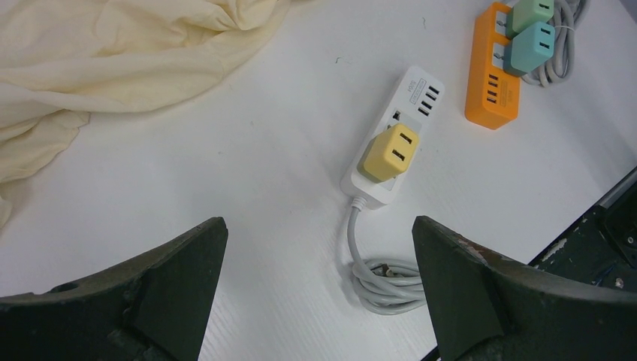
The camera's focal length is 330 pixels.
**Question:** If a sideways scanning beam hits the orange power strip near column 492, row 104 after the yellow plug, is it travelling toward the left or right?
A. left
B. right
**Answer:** B

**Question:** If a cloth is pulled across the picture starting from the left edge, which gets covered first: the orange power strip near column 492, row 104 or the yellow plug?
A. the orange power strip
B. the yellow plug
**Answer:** B

